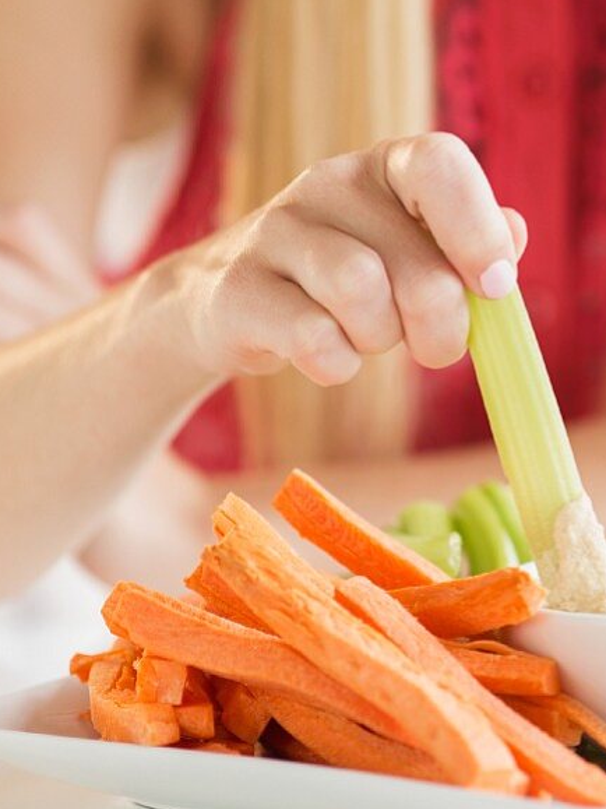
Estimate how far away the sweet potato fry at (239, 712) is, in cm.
69.4
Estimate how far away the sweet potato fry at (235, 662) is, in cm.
67.3
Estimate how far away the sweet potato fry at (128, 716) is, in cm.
68.0
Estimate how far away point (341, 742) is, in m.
0.65
